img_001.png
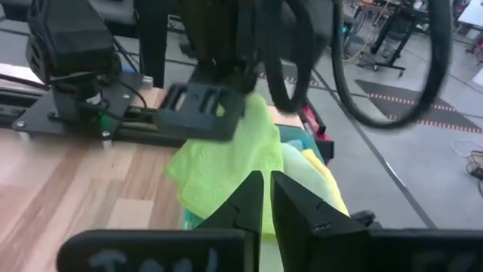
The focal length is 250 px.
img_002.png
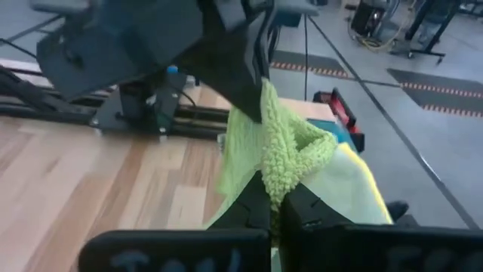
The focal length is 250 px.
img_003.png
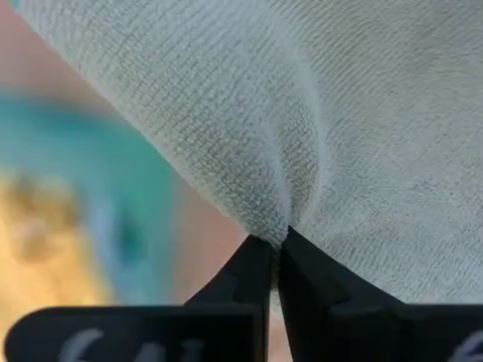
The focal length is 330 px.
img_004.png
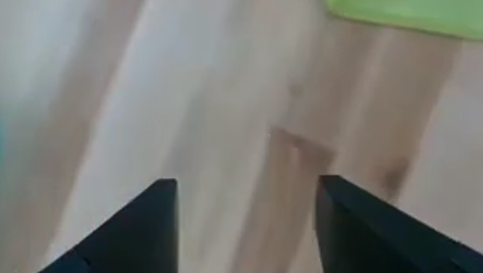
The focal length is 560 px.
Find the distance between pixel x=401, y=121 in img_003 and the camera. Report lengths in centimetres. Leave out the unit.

14.1

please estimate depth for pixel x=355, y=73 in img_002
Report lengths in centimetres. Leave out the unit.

297.7

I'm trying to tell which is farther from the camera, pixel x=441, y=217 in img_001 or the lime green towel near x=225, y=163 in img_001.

pixel x=441, y=217 in img_001

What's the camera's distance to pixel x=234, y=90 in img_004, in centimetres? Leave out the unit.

30.9

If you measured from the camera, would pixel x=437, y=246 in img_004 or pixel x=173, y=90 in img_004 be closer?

pixel x=437, y=246 in img_004

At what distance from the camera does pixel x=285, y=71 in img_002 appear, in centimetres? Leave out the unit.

258.9

